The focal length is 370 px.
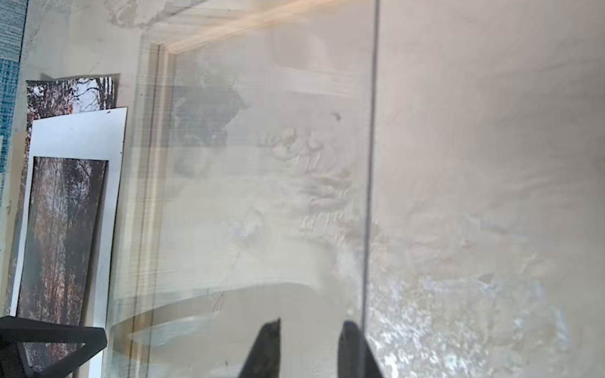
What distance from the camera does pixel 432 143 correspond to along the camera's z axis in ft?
0.55

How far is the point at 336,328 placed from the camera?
20.3cm

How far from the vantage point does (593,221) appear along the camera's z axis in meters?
0.13

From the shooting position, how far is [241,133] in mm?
256

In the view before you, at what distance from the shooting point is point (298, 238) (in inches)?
8.67

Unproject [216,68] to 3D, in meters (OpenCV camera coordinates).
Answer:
(-0.064, -0.086, 0.275)

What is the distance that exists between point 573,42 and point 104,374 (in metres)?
0.42

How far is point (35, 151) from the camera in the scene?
1.823 feet

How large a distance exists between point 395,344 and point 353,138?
93 mm

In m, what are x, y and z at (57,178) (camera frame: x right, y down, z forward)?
(-0.312, -0.016, 0.487)

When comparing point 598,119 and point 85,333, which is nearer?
point 598,119

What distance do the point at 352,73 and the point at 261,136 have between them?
0.251 ft

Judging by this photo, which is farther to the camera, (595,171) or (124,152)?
(124,152)

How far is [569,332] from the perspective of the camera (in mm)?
136

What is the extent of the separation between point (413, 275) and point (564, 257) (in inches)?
2.34

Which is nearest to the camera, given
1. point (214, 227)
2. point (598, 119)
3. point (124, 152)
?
point (598, 119)

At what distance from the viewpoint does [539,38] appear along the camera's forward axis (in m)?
0.14
